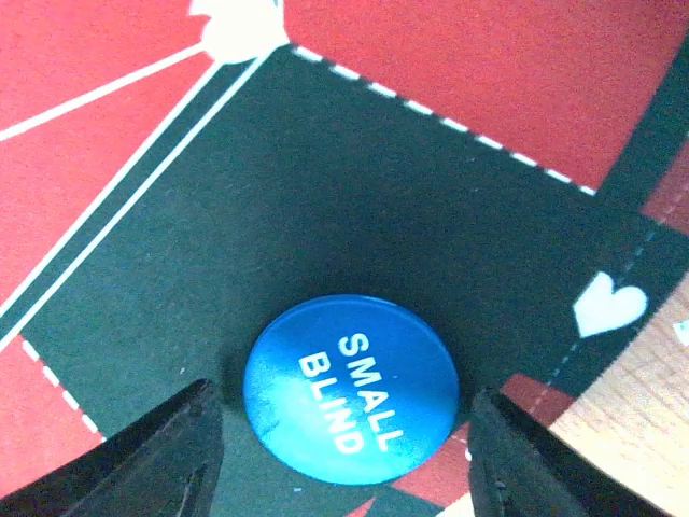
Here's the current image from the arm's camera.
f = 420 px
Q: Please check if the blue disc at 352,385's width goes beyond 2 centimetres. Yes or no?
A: yes
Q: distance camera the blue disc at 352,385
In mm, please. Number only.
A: 94
